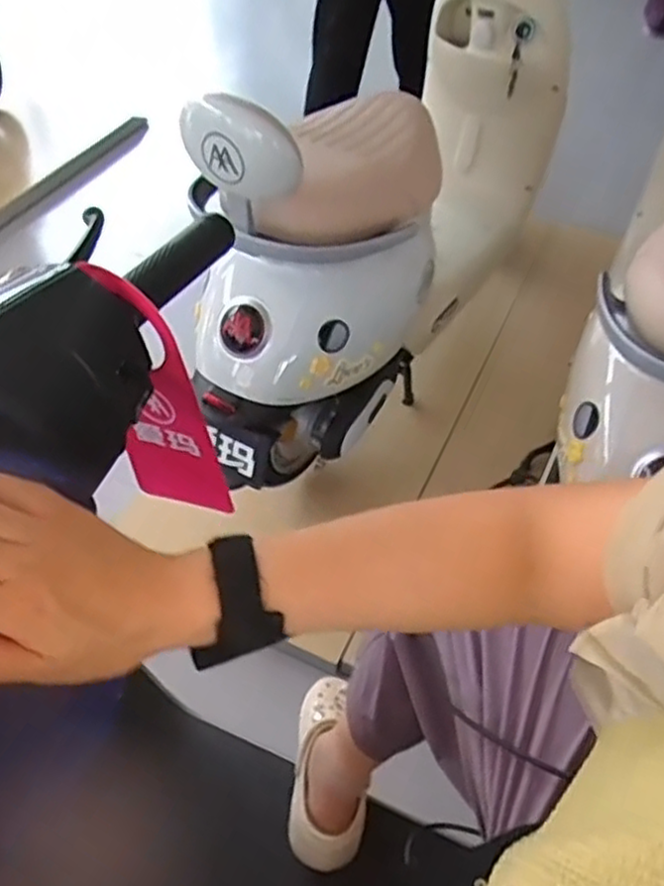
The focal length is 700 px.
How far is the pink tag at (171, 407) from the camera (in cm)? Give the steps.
Edge pixels: (106, 270), (188, 505)
True size ≈ 19.5 cm
Size in the image = √((188 − 106)² + (505 − 270)²) = 249 px
Depth = focal length × true size ÷ size in the image = 700 × 19.5 ÷ 249 = 54.8 cm
